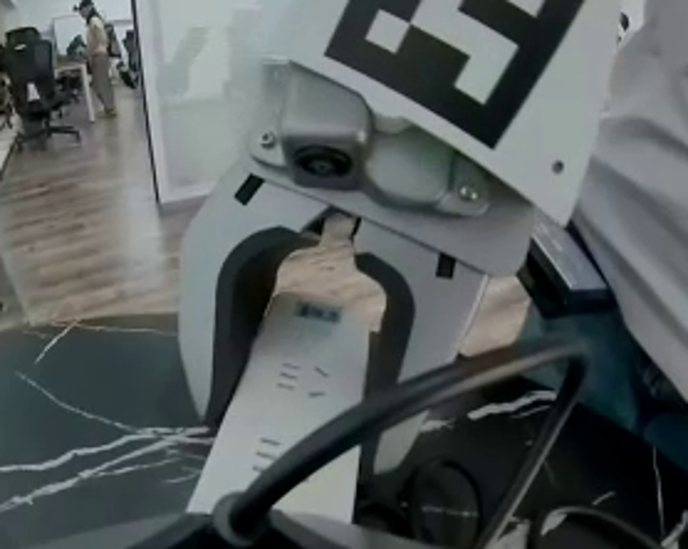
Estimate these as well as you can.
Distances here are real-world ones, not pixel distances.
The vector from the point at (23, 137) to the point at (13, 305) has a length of 260 centimeters.
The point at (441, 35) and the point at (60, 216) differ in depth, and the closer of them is the point at (441, 35).
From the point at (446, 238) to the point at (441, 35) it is 6 centimeters.
